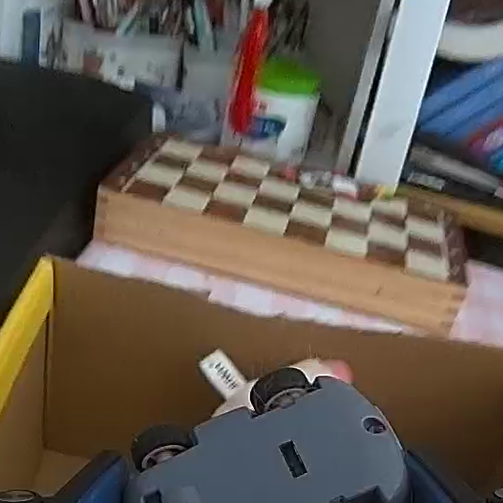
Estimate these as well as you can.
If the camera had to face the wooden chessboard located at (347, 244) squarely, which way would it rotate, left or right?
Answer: right
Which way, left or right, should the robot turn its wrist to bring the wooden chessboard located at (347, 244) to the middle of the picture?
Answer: right
